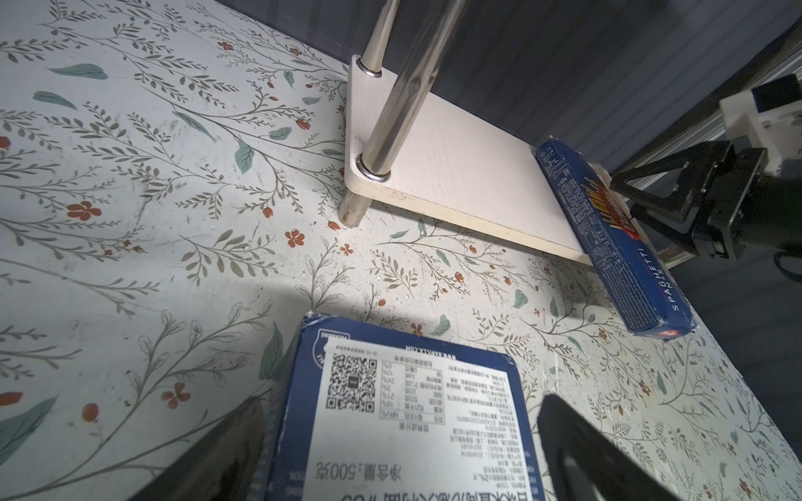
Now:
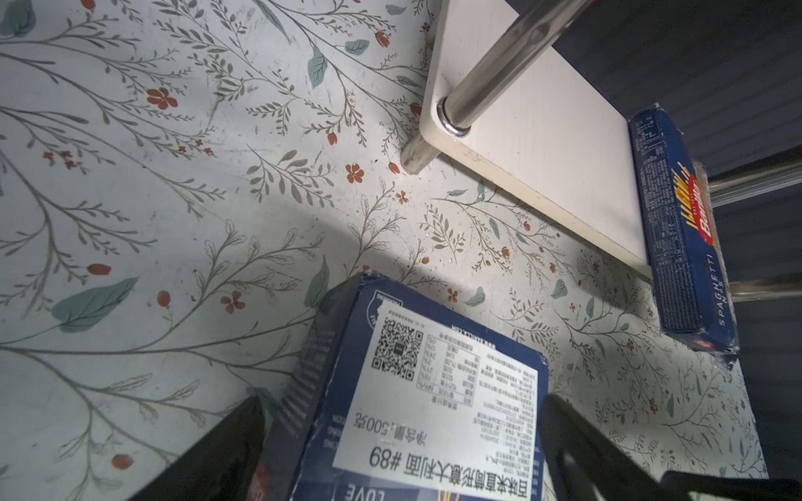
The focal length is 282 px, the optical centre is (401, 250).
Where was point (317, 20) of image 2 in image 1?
[239, 119]
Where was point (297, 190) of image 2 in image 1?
[237, 266]
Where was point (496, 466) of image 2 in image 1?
[488, 483]
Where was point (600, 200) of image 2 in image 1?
[524, 209]
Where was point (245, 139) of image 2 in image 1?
[177, 230]
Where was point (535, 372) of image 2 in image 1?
[504, 374]
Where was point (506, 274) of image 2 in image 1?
[465, 297]
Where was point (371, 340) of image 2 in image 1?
[322, 380]
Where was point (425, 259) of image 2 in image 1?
[381, 302]
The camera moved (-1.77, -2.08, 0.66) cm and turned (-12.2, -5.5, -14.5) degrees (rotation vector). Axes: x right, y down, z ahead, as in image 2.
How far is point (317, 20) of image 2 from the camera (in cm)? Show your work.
Same point in image 1: (239, 119)
Lens distortion: small, but non-square pixels can throw off triangulation
Depth ≈ 24.9 cm
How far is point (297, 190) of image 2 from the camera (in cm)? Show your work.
Same point in image 1: (237, 266)
Lens distortion: small
Corrected for the turn = (237, 266) rotated by (12.2, 5.5, 14.5) degrees = (276, 169)
Shift in x = 276 - 297 = -21 px
Pixels from centre = 276 - 401 = -125 px
Depth = (focal length * move right - pixels from centre * move ahead) / shift = (282 * (-1.77) - (-125) * 0.66) / (-21) = (-499.14 - (-82.5)) / (-21) = -416.64 / (-21) = 19.8 cm
